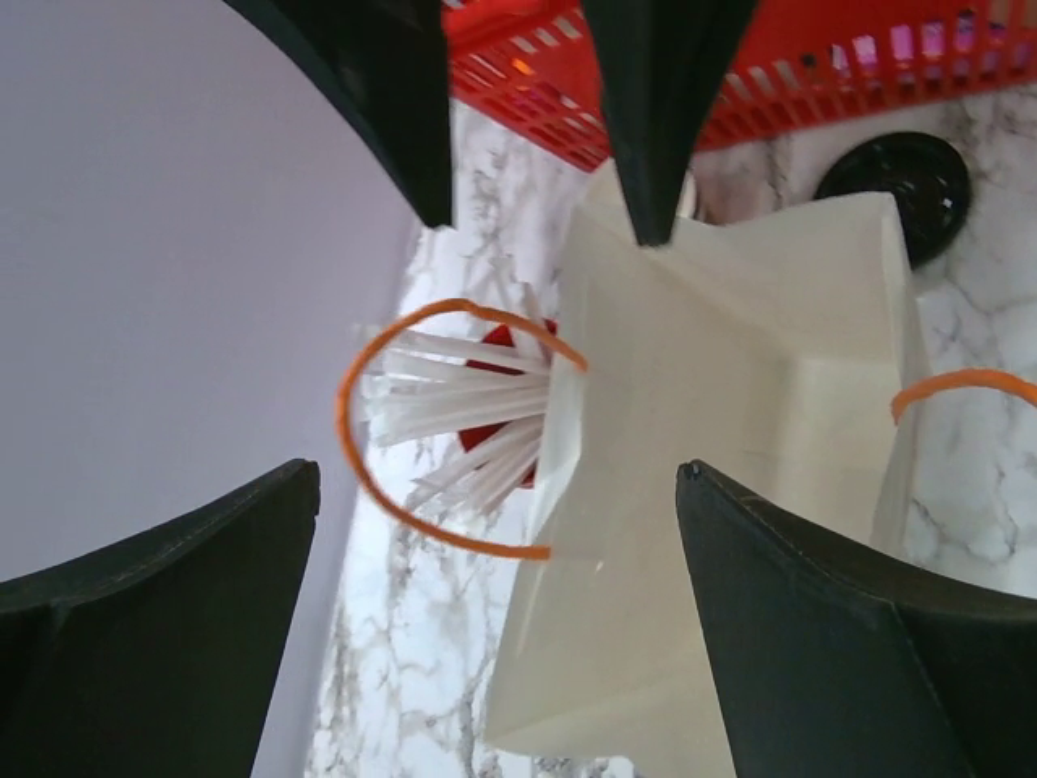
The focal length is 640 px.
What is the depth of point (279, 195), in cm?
58.8
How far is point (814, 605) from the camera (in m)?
0.081
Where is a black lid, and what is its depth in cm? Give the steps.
Position in the image: (913, 166)
Edge pixels: (852, 150), (961, 226)
Size in the image = √((961 − 852)² + (226 − 150)²) = 133 px
True size ≈ 8.4 cm
Distance = focal length × true size / size in the image = 640 × 8.4 / 133 = 40.4 cm
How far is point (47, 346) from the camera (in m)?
0.458
